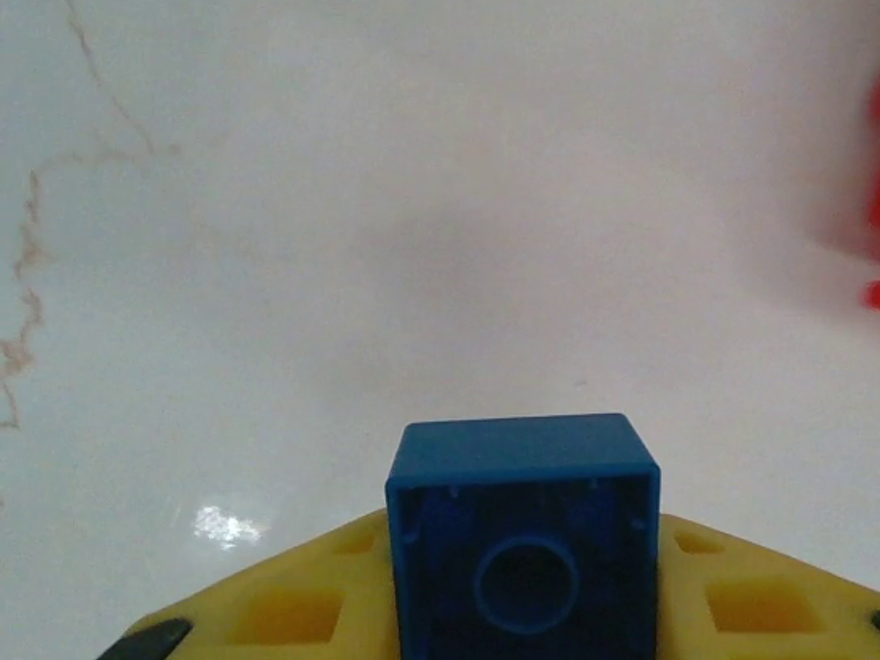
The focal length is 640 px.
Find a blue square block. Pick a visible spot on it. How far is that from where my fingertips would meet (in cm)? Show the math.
Where the fingertips would meet: pixel (530, 549), depth: about 9.4 cm
Blue square block: pixel (524, 519), depth: about 7.7 cm
Forward = object depth - fingertip depth = 7.7 - 9.4 = -1.7 cm
Right of the fingertips: about -0.1 cm
Down from the fingertips: about -1.0 cm
Total distance = sqrt(forward^2 + right^2 + down^2) = sqrt((-1.7)^2 + (-0.1)^2 + (-1.0)^2) = 2.0 cm
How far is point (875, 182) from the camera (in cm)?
16.8
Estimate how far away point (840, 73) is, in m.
0.164
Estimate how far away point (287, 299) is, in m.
0.149
